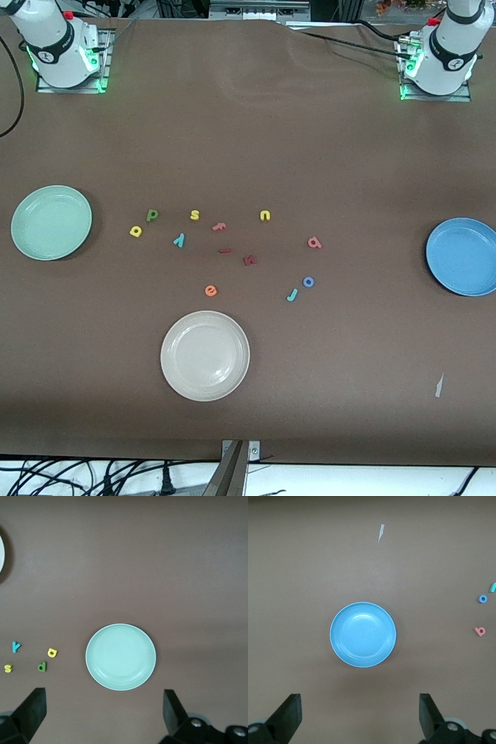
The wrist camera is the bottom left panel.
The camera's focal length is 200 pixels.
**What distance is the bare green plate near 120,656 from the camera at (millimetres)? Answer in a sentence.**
The range from the camera to the bare green plate near 120,656 is 585 millimetres.

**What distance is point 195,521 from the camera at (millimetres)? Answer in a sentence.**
The range from the camera to point 195,521 is 525 millimetres.

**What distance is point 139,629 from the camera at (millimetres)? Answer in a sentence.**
The range from the camera to point 139,629 is 551 millimetres.

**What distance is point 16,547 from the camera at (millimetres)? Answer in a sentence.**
The range from the camera to point 16,547 is 548 millimetres.

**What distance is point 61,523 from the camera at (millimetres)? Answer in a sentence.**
The range from the camera to point 61,523 is 534 millimetres.

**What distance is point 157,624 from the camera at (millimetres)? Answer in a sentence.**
The range from the camera to point 157,624 is 571 millimetres.

